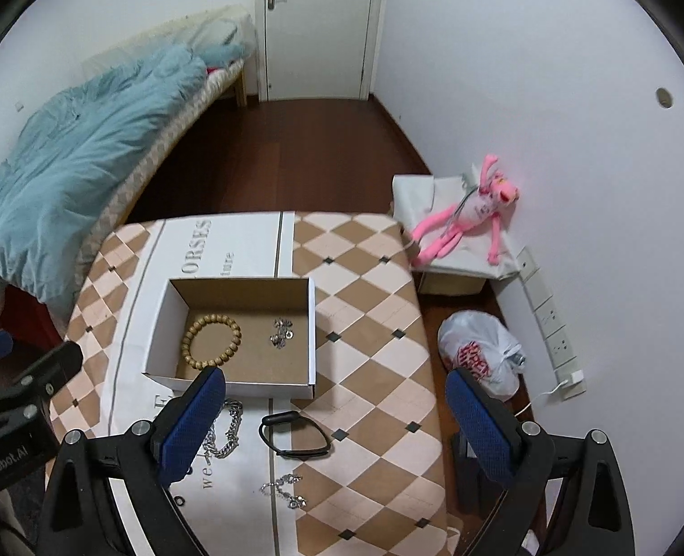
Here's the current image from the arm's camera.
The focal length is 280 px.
Checking: how far is the spot at (416,504) from my camera right now?
Answer: about 22.0 centimetres
How much distance separates the camera from the spot at (321,218)?
Answer: about 45.9 centimetres
What's the camera's distance to the spot at (409,276)?
Answer: about 40.2 centimetres
